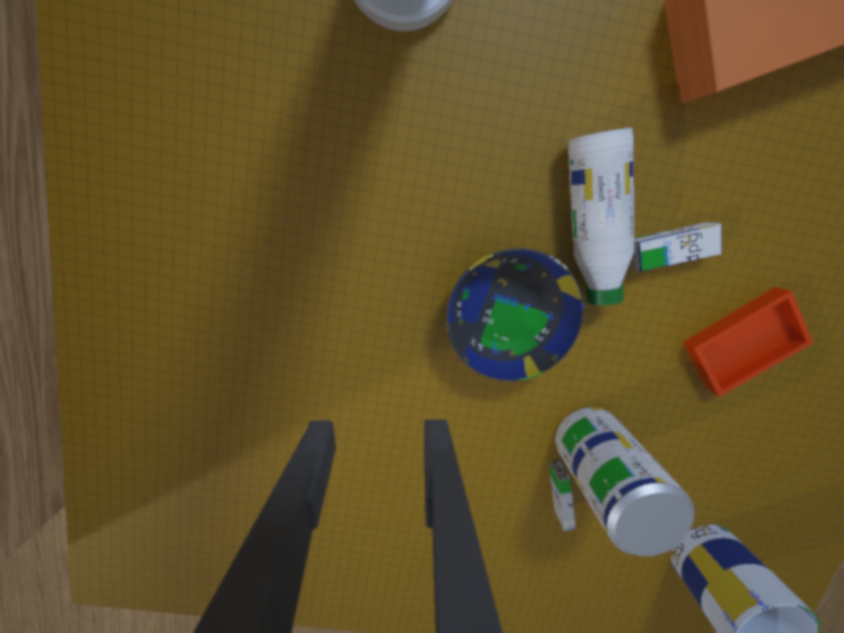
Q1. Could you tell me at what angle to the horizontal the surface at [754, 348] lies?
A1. about 0°

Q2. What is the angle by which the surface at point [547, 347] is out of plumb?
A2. about 28°

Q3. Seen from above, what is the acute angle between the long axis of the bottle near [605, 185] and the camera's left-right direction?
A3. about 81°

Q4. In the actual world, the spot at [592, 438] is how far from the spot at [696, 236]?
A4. about 20 cm

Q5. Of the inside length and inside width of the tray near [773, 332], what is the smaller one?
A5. about 5 cm

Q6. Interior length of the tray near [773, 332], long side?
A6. about 9 cm

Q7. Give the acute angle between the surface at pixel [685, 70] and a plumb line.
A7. about 0°

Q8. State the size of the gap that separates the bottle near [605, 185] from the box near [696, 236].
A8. about 1 cm

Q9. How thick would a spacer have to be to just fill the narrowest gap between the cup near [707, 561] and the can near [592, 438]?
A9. about 15 cm

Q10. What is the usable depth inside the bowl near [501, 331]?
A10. about 4 cm

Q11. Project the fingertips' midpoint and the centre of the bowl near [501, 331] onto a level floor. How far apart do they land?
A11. about 11 cm

